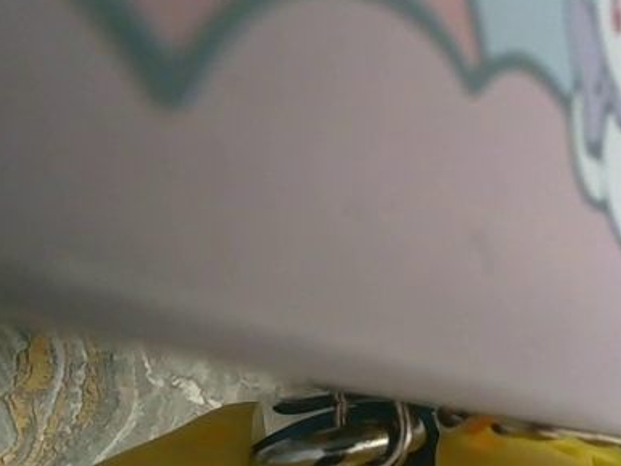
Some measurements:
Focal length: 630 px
Input: Pixel column 206, row 461 closer than 4 inches to the lens?
Output: yes
Input: Is pixel column 16, row 381 at a shallower depth than pixel column 230, row 436?
Output: no
Input: I'd like the distance from the camera to pixel column 52, row 442. Reply in plain English.
Output: The camera is separated from pixel column 52, row 442 by 4 inches.
Input: In the actual world, pixel column 206, row 461 is how far from pixel column 16, row 381? Reply in plain English.
Output: The estimated distance from pixel column 16, row 381 to pixel column 206, row 461 is 2 inches.
